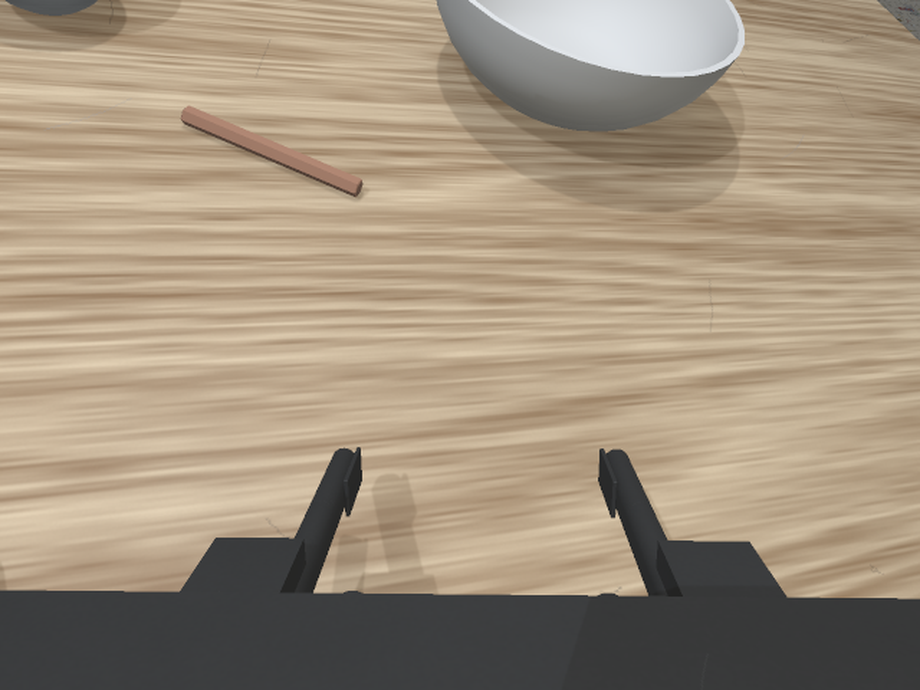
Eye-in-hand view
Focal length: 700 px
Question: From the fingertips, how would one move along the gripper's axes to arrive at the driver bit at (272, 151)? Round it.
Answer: 8 centimetres to the left, 7 centimetres up and 11 centimetres forward

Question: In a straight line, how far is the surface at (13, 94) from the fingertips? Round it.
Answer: 23 centimetres

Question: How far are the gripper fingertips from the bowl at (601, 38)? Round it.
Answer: 28 centimetres

